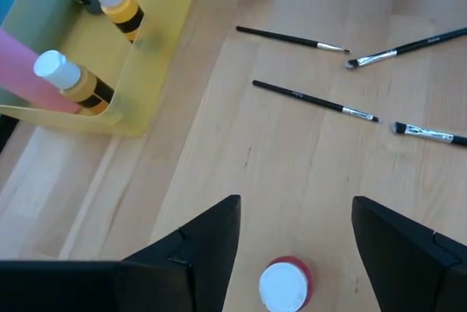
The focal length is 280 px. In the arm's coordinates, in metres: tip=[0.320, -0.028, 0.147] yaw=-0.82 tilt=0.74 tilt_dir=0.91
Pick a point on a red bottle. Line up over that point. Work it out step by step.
Red bottle: at (284, 283)
Going straight down, the gripper lands at: (305, 243)
Error right in the image ~ -0.010 m
Error up in the image ~ -0.030 m
Image right, in the arm's axes = (cos(yaw), sin(yaw)) = (cos(-0.82), sin(-0.82)) = (0.682, -0.731)
Image up, in the arm's axes = (-sin(yaw), cos(yaw)) = (0.731, 0.682)
Move = error right * image right + error up * image up = -0.010 * (0.682, -0.731) + (-0.030) * (0.731, 0.682) = (-0.029, -0.013) m
New position = tip + move = (0.320, -0.028) + (-0.029, -0.013) = (0.291, -0.041) m
Distance to move = sqrt((-0.029)**2 + (-0.013)**2) = 0.032 m
Lined up to begin with (within 0.02 m)? 0.032 >= 0.02, so no
